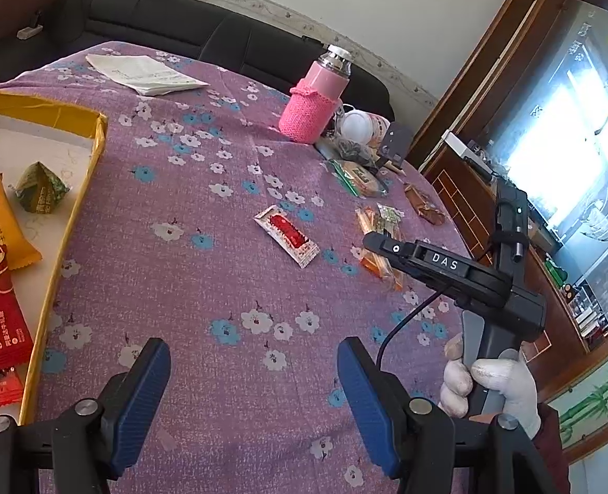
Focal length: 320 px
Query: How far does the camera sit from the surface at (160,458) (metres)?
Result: 0.136 m
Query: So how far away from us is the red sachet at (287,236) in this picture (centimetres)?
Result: 32.9 cm
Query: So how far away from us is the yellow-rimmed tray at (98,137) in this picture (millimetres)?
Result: 234 mm
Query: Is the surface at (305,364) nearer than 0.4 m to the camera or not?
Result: yes
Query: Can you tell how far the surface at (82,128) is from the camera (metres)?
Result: 0.255 m
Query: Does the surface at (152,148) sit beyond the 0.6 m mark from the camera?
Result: no
